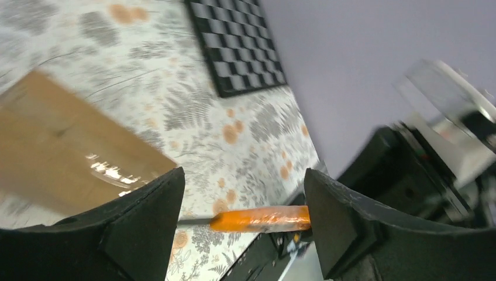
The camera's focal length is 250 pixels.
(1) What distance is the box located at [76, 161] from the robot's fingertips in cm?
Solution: It's 19 cm.
